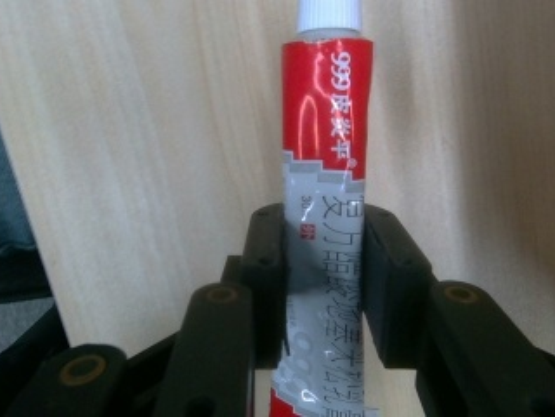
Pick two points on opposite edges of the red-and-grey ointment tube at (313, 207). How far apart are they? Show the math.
Real span: about 1.6 cm
Edge pixels: (284, 207), (362, 209)
Span in the image = sqrt((362 - 284)^2 + (209 - 207)^2) = 78 px
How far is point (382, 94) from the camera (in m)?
0.118
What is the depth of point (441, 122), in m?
0.120
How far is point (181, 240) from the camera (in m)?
0.131
